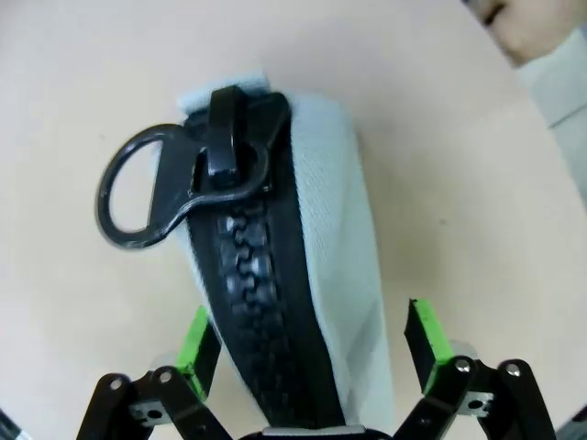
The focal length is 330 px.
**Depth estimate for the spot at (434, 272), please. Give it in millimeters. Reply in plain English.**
Looking through the camera, the spot at (434, 272) is about 183 mm away.

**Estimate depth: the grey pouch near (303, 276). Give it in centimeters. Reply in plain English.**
The camera sees the grey pouch near (303, 276) at a depth of 8.3 cm.

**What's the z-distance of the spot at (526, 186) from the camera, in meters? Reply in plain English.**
The estimated depth of the spot at (526, 186) from the camera is 0.168 m.

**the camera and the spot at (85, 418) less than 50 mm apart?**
No.

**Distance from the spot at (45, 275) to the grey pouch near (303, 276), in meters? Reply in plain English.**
Straight-line distance, the grey pouch near (303, 276) to the spot at (45, 275): 0.214 m.

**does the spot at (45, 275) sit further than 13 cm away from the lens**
Yes.

